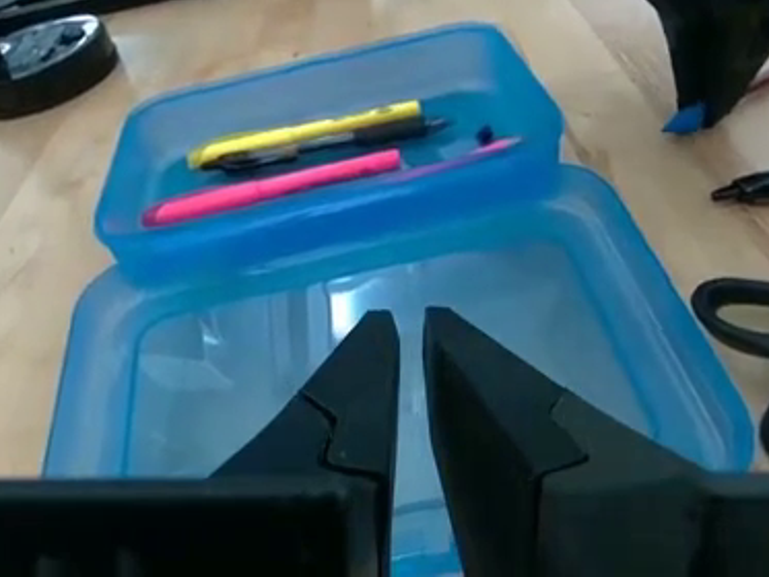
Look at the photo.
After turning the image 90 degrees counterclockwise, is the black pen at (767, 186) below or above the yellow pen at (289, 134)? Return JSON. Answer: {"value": "above"}
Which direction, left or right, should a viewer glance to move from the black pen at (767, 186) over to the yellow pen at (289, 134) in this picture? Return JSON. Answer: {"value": "left"}
